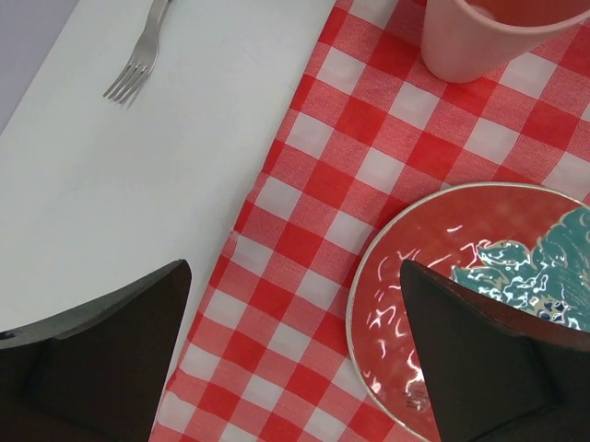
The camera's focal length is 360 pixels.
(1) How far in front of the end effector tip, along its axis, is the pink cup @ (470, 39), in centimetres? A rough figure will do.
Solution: Around 11 centimetres to go.
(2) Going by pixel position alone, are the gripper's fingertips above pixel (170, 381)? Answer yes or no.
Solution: Yes.
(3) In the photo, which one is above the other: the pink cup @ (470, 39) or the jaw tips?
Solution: The pink cup @ (470, 39) appears above the jaw tips in the photo.
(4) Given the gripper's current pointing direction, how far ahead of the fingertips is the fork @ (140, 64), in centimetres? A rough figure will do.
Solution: Estimated 24 centimetres.
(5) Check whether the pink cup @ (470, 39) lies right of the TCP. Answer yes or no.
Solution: Yes
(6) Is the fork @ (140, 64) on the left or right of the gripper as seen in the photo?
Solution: I'd say left.
